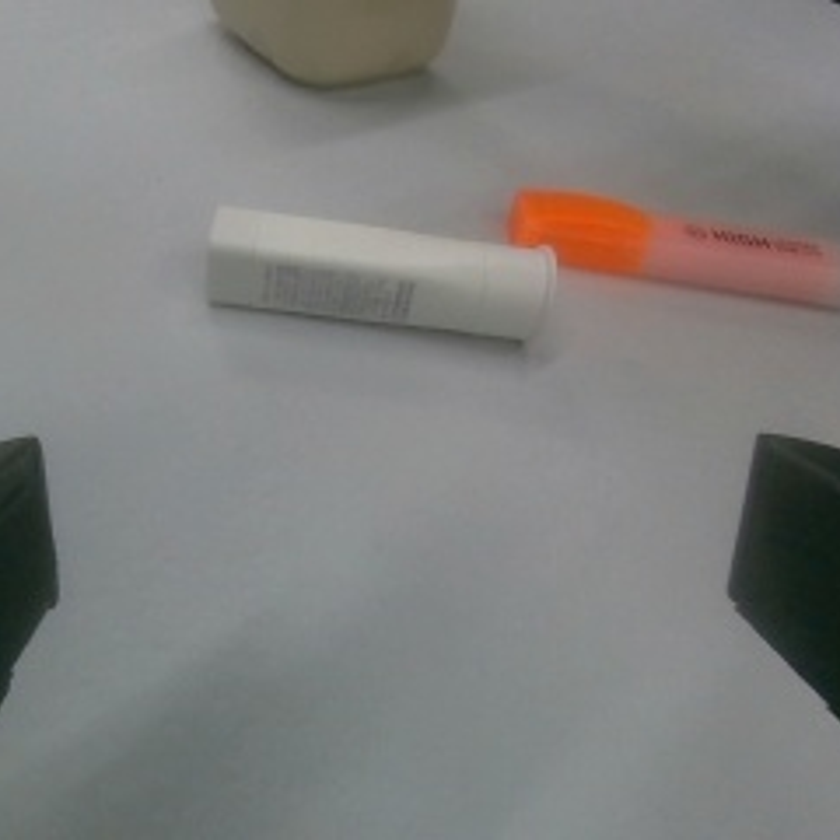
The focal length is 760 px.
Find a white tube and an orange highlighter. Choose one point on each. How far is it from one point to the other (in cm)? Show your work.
White tube: pixel (306, 267), depth ≈ 19.2 cm
Orange highlighter: pixel (610, 236), depth ≈ 23.6 cm
Difference in the image plane ≈ 9.6 cm
Depth difference = 23.6 - 19.2 = 4.4 cm
Total distance = √(difference in the image plane² + depth difference²) = √(9.6² + 4.4²) = 10.6 cm
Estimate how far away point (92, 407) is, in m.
0.172
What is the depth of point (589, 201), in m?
0.242
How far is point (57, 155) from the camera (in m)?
0.236
